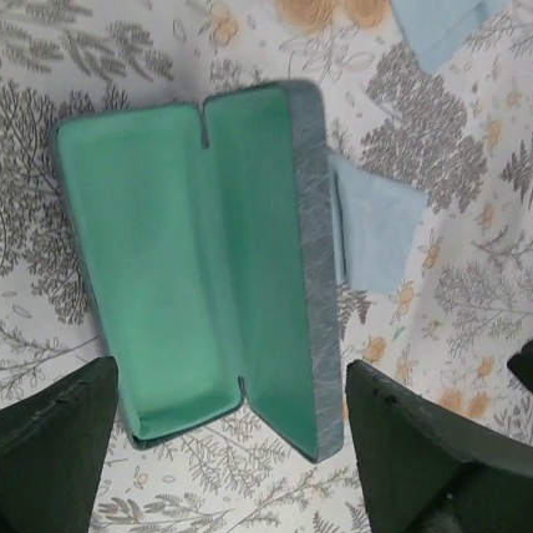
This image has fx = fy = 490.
### sideways offset the light blue cloth at x=377, y=211 vs gripper
(Unit: cm) Round it.
Right by 9cm

### Q: how far are the fingertips from the green case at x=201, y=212? (Unit: cm) Round it.
About 12cm

### distance from camera to the light blue cloth at x=377, y=211? (Unit: cm) Round it.
About 30cm

